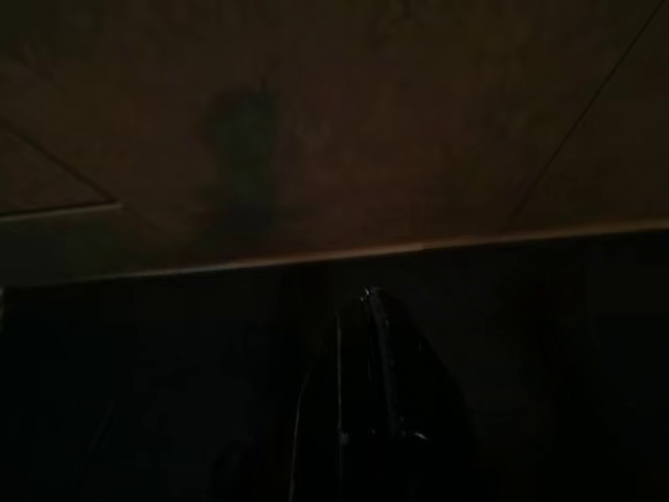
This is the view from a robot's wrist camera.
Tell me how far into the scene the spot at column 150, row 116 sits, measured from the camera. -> Maybe 35.9 centimetres.
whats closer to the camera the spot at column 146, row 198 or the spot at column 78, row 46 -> The closer one is the spot at column 78, row 46.
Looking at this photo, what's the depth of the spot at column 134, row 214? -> About 54.0 centimetres.
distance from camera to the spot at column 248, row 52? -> I'd say 29.8 centimetres.
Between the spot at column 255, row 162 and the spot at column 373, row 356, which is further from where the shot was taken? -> It would be the spot at column 255, row 162.
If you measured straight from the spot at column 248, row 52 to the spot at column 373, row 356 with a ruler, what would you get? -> Roughly 27.8 centimetres.
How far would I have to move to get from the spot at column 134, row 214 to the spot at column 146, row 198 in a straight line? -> approx 5.5 centimetres
